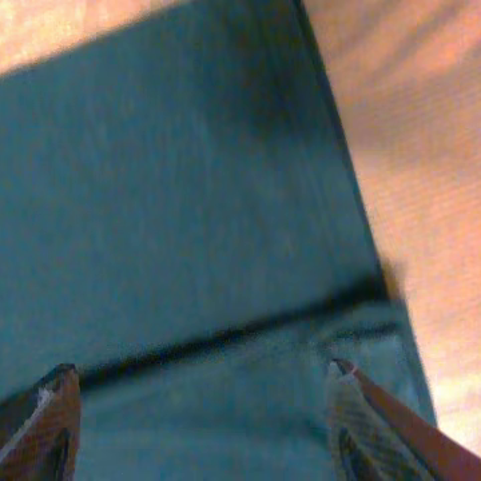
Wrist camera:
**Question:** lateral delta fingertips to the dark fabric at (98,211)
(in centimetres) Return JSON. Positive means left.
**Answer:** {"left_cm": 5.7}

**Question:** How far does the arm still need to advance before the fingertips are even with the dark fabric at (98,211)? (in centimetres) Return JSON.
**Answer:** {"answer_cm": 15.4}

